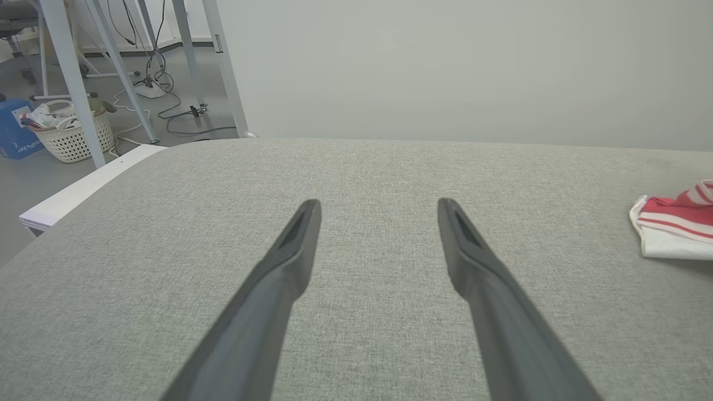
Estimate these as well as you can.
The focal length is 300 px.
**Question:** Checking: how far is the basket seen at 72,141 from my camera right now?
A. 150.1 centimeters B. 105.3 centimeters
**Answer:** B. 105.3 centimeters

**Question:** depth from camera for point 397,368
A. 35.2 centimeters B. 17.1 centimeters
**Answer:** B. 17.1 centimeters

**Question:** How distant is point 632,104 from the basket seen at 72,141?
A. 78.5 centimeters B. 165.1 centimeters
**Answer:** B. 165.1 centimeters

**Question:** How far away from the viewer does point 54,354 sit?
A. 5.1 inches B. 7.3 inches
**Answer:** B. 7.3 inches

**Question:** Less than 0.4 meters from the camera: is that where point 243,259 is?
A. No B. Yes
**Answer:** B. Yes

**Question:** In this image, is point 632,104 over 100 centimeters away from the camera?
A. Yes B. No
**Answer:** B. No

